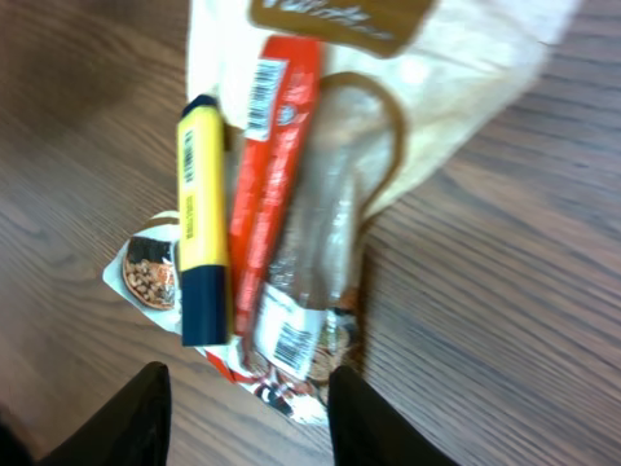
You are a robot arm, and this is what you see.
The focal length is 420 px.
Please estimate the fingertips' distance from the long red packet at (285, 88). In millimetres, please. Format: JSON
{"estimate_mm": 113}
